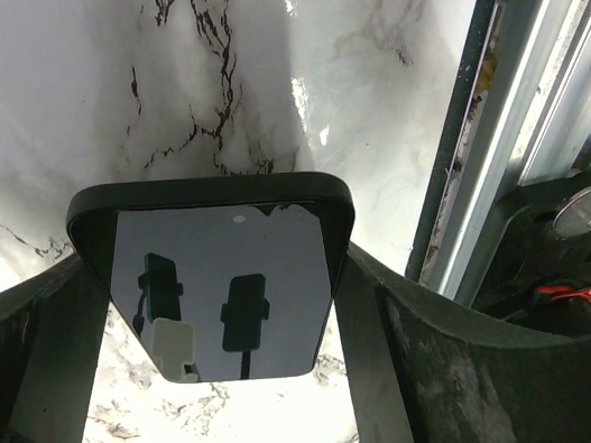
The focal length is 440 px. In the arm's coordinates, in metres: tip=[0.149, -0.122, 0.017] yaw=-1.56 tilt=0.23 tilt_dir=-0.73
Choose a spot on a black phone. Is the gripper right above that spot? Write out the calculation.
Black phone: at (219, 267)
Going straight down, the gripper lands at: (222, 249)
Gap right in the picture ≈ -0.003 m
Gap up in the picture ≈ 0.013 m (measured parallel to the ground, though from here the point appears below the landing spot)
Picture right, in the arm's axes = (cos(yaw), sin(yaw)) = (cos(-1.56), sin(-1.56)) = (0.011, -1.000)
Picture up, in the arm's axes = (-sin(yaw), cos(yaw)) = (1.000, 0.011)
Move = gap right × picture right + gap up × picture up = -0.003 × (0.011, -1.000) + 0.013 × (1.000, 0.011) = (0.013, 0.003) m
Goal = tip + move = (0.149, -0.122) + (0.013, 0.003) = (0.162, -0.119) m
Distance to move = √(0.013² + 0.003²) = 0.013 m
Lined up (within 0.02 m)? 0.013 < 0.02, so yes
